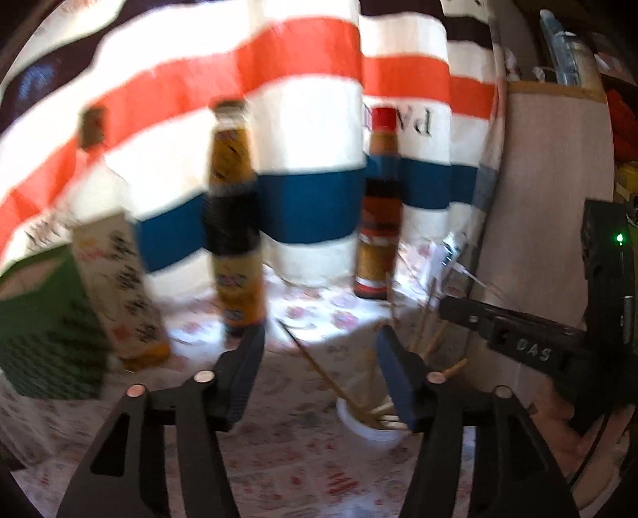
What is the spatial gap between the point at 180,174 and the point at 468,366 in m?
0.516

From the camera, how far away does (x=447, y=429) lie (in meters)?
0.052

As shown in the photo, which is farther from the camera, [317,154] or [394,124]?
[394,124]

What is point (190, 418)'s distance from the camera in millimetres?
54

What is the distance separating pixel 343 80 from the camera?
0.156 metres

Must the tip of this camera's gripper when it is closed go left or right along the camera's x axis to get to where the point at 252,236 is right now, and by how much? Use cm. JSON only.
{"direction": "left", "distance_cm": 6.1}

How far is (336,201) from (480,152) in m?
0.252

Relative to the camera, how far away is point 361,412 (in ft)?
0.737

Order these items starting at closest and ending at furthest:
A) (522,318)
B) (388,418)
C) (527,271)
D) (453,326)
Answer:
(522,318)
(388,418)
(527,271)
(453,326)

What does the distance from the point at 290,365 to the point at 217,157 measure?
22.3 cm

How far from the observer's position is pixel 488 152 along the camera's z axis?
0.254 m

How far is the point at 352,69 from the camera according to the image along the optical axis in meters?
0.155

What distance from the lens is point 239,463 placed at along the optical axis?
0.230m

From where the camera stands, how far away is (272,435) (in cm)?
27.9

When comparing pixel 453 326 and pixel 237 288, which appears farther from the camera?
pixel 453 326

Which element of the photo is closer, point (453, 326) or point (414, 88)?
point (414, 88)

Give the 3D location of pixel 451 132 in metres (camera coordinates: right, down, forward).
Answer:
(0.189, -0.189, 0.270)

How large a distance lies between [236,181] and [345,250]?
11.7 cm

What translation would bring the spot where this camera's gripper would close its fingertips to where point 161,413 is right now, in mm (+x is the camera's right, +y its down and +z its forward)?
(-51, 14, -73)

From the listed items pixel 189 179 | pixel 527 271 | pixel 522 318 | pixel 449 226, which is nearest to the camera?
pixel 522 318

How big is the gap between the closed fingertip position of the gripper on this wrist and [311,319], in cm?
16.8

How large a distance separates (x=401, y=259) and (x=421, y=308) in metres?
0.119

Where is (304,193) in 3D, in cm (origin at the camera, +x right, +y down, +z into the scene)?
(-1.0, -5.9, 19.2)

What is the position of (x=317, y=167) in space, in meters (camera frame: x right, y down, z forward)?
(0.000, -0.078, 0.184)

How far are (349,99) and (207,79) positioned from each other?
0.136m

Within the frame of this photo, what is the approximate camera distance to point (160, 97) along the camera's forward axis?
0.146 metres

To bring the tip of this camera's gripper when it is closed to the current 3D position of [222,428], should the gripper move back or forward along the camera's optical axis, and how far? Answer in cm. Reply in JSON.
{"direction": "back", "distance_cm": 7.0}
